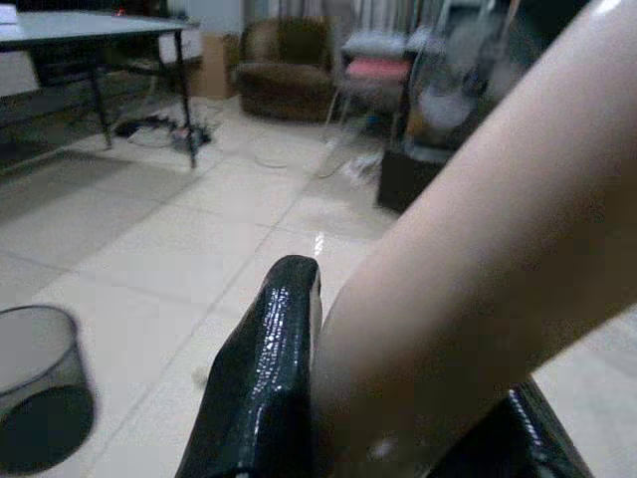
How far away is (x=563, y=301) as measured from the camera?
6.7 cm

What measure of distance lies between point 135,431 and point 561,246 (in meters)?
0.973

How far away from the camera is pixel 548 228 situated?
0.205 feet

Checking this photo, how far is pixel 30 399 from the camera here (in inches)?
28.70

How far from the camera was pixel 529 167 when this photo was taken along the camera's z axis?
0.063 m

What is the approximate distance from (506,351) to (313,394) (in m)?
0.035

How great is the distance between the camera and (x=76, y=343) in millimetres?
775

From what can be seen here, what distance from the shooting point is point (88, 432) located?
0.835 m

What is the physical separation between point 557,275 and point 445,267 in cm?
1.7

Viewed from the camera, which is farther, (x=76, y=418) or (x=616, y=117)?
(x=76, y=418)

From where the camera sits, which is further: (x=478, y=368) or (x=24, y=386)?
(x=24, y=386)

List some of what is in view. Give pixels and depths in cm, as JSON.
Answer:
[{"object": "dustpan handle", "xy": [479, 290], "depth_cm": 6.8}]

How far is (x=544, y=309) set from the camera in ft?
0.224

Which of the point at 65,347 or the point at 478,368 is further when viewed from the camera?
the point at 65,347

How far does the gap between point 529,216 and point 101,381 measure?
3.537 feet

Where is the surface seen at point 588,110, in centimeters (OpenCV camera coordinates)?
(4.0, -1.9, 6.0)

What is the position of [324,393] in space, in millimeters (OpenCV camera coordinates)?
(1, 27, 69)

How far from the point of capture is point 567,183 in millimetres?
60
